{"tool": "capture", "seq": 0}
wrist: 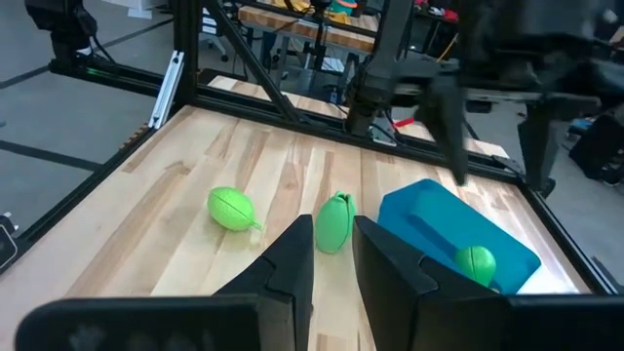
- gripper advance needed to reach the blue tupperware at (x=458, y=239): 316 millimetres
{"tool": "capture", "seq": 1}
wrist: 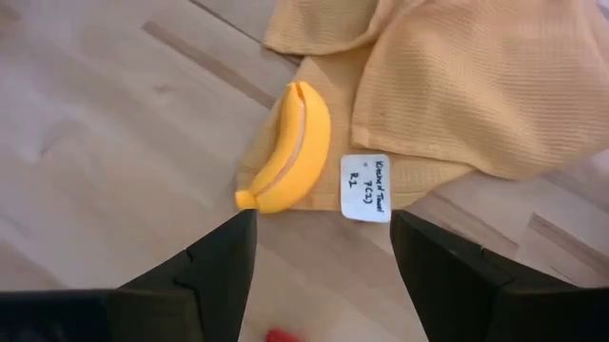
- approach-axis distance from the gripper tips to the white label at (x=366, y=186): 108 millimetres
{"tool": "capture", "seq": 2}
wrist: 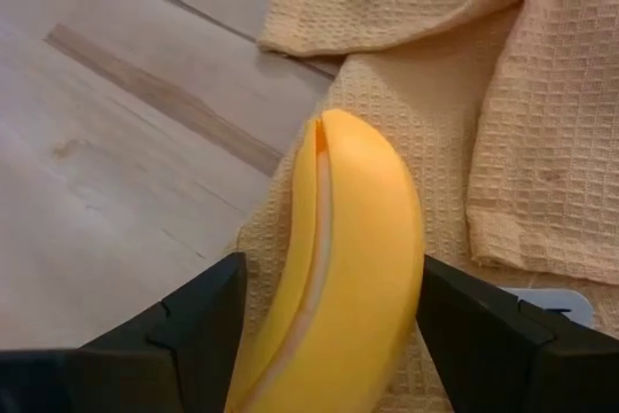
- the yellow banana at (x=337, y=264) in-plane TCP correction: left 2 millimetres; up 13 millimetres
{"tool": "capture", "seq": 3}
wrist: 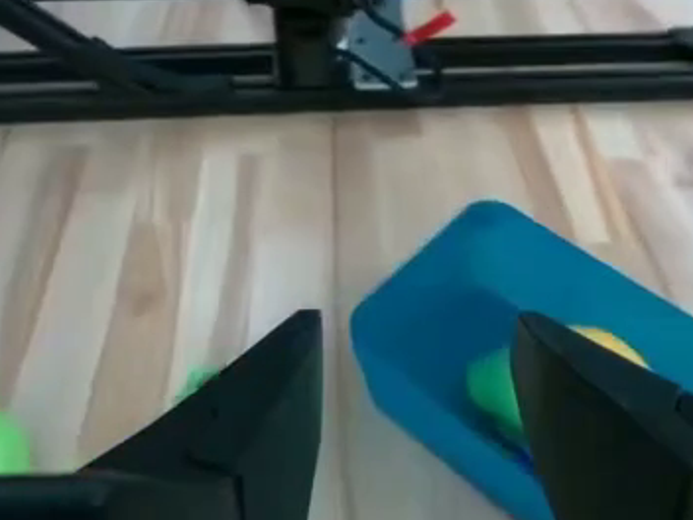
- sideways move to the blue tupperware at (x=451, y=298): right 38 millimetres
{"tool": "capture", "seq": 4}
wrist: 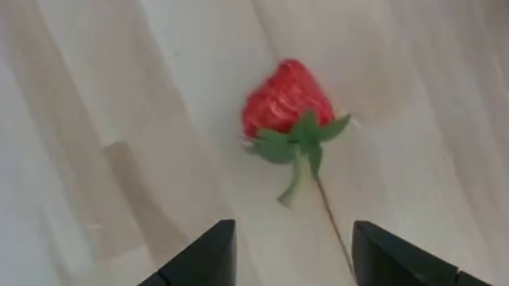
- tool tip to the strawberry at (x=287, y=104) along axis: 34 millimetres
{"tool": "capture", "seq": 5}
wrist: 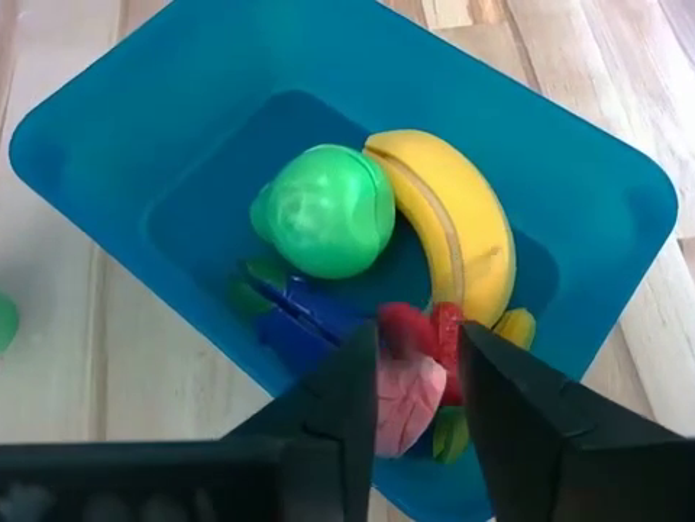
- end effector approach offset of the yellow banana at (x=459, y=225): 72 millimetres
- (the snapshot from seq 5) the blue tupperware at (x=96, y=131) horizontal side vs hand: left
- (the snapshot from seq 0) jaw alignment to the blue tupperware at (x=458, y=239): right 212 millimetres; down 200 millimetres
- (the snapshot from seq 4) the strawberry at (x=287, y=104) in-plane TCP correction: left 4 millimetres; up 30 millimetres
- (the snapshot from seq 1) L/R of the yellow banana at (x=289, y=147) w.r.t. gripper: left
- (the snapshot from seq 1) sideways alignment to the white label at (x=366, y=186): right 35 millimetres
